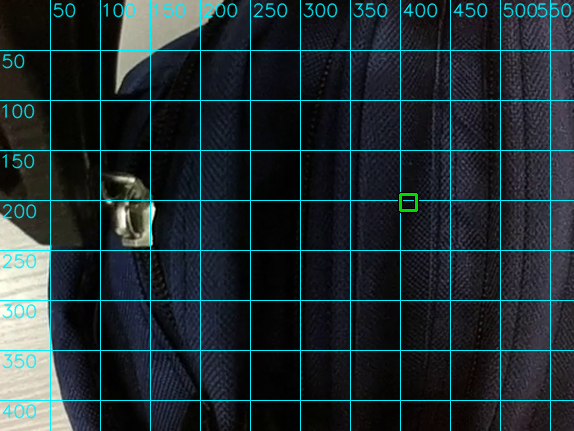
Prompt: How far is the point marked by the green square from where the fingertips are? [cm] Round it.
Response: 6 centimeters.

